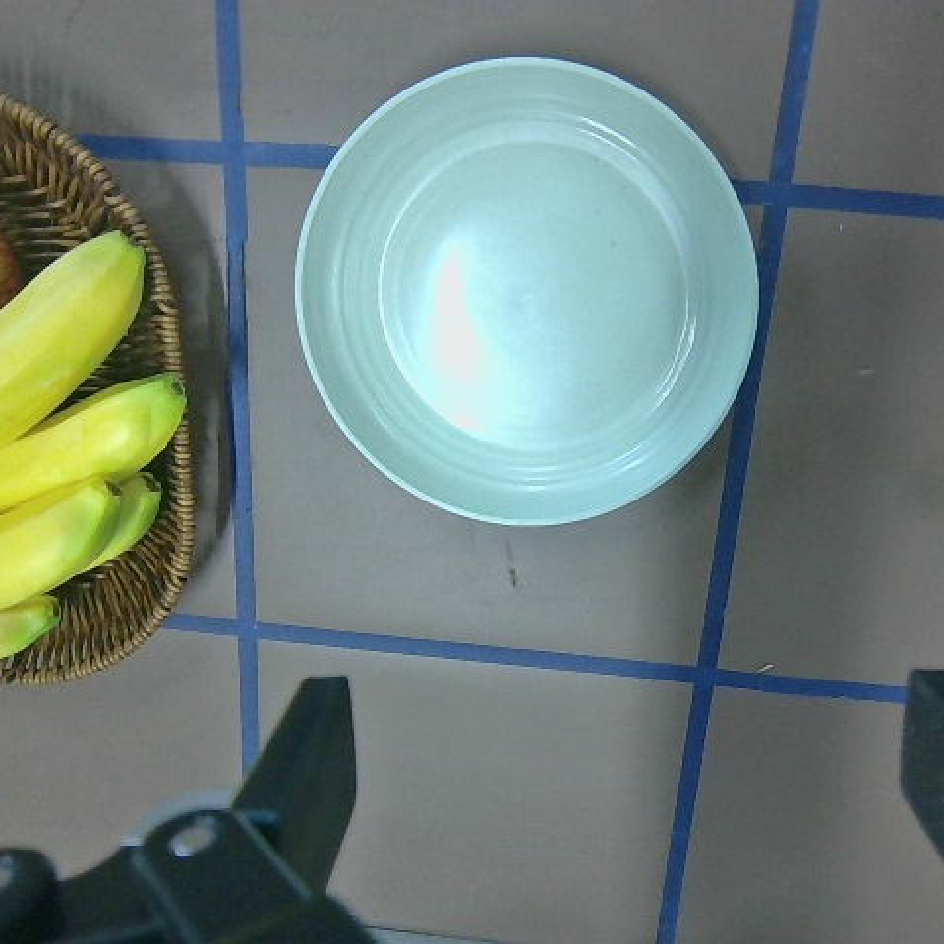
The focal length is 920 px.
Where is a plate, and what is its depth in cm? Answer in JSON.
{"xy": [530, 276], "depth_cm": 40.9}
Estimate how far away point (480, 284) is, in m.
0.411
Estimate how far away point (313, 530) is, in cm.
46.1
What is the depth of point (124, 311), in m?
0.378
